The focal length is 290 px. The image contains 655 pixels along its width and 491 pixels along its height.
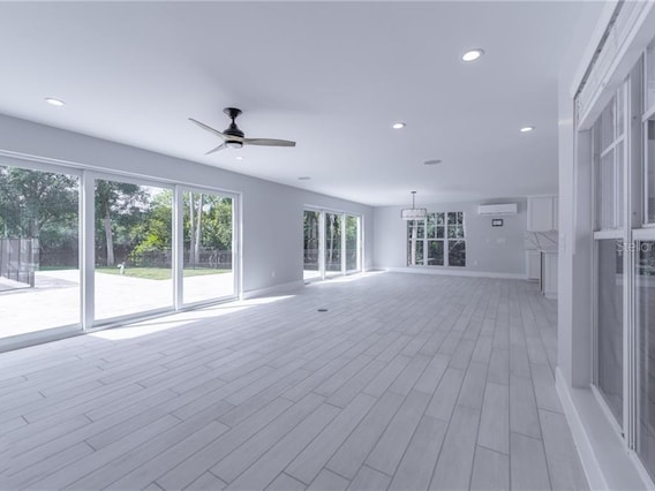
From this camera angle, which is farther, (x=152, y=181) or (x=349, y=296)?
(x=349, y=296)

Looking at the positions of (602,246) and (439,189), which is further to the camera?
(439,189)

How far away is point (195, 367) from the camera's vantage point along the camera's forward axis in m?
2.73

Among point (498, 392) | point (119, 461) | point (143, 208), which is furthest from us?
point (143, 208)

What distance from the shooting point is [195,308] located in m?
5.09

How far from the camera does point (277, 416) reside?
6.49 feet

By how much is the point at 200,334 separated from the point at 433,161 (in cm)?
457

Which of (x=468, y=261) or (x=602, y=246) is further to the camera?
(x=468, y=261)

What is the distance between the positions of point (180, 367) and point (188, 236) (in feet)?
9.33

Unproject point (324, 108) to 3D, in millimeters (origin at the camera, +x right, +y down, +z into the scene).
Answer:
(-39, -1409, 2988)

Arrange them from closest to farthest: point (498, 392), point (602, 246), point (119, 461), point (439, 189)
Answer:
point (119, 461)
point (602, 246)
point (498, 392)
point (439, 189)

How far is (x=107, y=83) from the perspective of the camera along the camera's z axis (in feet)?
7.92

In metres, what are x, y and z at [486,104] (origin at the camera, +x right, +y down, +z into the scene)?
(1.56, -1.40, 2.94)

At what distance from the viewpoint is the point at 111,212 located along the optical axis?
407cm

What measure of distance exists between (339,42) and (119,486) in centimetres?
286

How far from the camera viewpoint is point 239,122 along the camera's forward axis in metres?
3.28

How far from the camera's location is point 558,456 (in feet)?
5.46

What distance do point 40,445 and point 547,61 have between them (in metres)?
4.27

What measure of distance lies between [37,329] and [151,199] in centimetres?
224

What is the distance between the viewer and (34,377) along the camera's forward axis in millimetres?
2478

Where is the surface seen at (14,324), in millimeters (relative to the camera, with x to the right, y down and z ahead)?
(-3721, 938, 3264)

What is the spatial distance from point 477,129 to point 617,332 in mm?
2704

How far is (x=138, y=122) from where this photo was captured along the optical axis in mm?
3239
